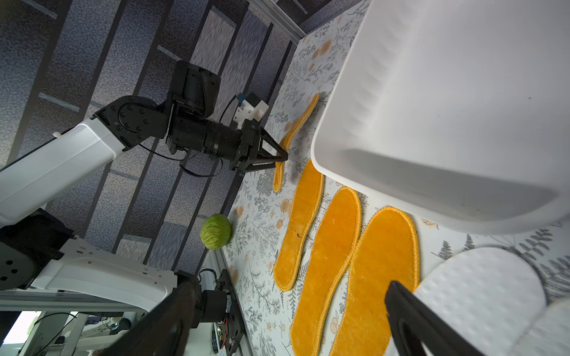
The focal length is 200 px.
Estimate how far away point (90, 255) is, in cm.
32.9
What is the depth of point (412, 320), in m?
0.078
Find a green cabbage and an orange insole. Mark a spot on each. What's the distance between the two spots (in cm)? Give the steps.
Green cabbage: pixel (216, 227), depth ~ 58.1 cm
Orange insole: pixel (339, 229), depth ~ 28.9 cm
Difference in the image plane ~ 28.9 cm
Depth difference = 58.1 - 28.9 = 29.2 cm
Total distance = sqrt(difference in the image plane**2 + depth difference**2) = sqrt(28.9**2 + 29.2**2) = 41.1 cm
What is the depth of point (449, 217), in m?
0.137
